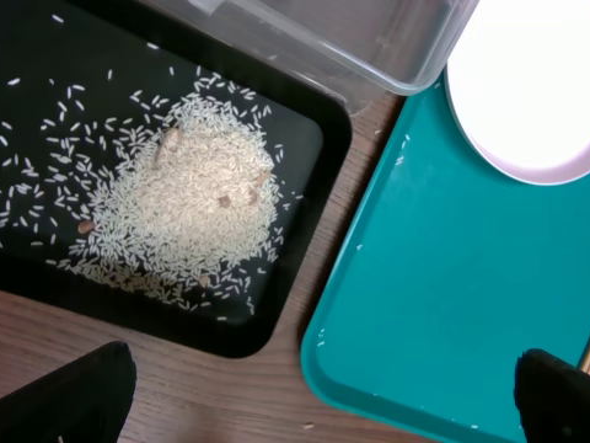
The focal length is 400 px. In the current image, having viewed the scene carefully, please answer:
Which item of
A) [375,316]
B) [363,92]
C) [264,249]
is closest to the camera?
[363,92]

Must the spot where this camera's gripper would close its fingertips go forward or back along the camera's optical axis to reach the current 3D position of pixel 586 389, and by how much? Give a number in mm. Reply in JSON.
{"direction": "back", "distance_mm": 27}

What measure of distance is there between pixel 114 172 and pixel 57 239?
2.32 inches

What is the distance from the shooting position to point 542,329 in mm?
351

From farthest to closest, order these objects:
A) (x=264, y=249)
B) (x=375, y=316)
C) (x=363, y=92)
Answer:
(x=375, y=316) > (x=264, y=249) > (x=363, y=92)

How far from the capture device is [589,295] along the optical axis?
35.6 centimetres

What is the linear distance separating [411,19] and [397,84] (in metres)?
0.132

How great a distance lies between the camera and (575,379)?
7.1cm

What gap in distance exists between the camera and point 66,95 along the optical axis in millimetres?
274

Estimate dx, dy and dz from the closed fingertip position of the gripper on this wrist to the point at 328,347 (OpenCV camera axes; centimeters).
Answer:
(2.1, 6.8, 22.6)

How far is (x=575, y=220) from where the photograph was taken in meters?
0.347

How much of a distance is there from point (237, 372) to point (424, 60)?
25.5 centimetres

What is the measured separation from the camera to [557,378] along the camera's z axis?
0.247ft

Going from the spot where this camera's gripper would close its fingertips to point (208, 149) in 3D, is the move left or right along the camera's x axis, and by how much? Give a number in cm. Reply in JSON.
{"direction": "left", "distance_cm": 6.8}

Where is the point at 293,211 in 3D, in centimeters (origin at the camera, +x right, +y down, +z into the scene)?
(-0.1, -0.8, 30.5)

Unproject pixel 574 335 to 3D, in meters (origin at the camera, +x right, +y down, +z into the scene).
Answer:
(0.266, 0.108, 0.357)

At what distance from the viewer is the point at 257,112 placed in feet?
0.967

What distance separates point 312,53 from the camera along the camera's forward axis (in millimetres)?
216

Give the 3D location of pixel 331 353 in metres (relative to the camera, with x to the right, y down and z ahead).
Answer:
(0.030, 0.107, 0.321)

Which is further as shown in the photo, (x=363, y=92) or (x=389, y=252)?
(x=389, y=252)

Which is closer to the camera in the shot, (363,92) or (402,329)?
(363,92)

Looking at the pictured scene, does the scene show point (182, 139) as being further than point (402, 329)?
No

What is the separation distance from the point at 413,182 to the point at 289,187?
10.2cm

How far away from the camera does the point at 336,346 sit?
32.2 cm

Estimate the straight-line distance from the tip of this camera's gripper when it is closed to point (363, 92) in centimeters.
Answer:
21.6

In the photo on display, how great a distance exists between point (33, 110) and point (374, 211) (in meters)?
0.245
